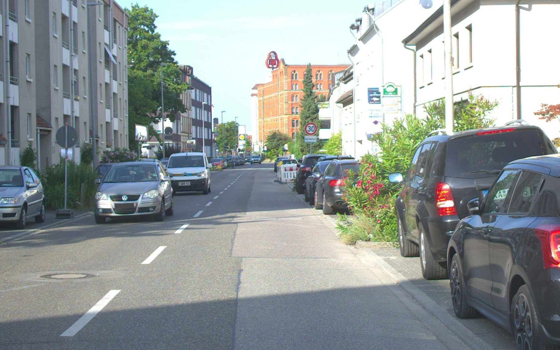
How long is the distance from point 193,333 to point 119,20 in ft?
225

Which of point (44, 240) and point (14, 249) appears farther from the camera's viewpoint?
point (44, 240)

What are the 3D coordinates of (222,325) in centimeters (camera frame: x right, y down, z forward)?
(-52, 136, 952)

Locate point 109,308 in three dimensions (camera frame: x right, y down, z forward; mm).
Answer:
(-1707, 1328, 10506)

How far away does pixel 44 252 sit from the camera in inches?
679

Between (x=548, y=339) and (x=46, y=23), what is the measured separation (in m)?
49.8

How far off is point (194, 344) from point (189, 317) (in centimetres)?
148

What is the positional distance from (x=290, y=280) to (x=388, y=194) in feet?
17.9

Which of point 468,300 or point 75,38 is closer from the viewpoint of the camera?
point 468,300

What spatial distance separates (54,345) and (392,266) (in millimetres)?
6889

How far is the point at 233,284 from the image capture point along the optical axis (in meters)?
12.4

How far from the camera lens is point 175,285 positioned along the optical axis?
40.4 ft

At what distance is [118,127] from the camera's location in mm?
75465

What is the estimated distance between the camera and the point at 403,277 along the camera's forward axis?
42.8 ft

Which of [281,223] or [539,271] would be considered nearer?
[539,271]

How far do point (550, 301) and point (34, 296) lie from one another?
251 inches

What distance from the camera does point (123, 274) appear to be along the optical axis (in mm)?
13377

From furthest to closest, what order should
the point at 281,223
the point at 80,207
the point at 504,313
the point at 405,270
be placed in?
the point at 80,207 → the point at 281,223 → the point at 405,270 → the point at 504,313

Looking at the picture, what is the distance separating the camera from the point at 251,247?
1739 cm

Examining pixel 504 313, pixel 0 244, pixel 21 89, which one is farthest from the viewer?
pixel 21 89

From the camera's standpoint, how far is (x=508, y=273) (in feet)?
25.5

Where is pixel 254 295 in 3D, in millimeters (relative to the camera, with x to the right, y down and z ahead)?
(-280, 1310, 11435)

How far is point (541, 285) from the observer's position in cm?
680
